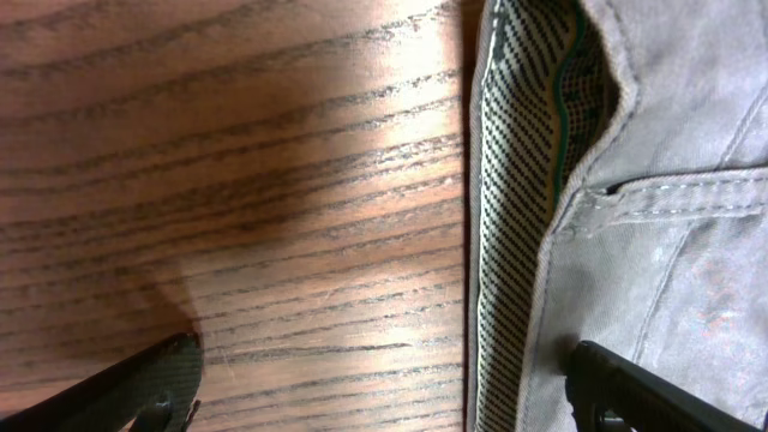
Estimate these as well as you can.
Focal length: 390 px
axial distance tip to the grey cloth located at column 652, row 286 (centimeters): 1.4
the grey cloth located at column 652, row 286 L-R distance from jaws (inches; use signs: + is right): 2.8
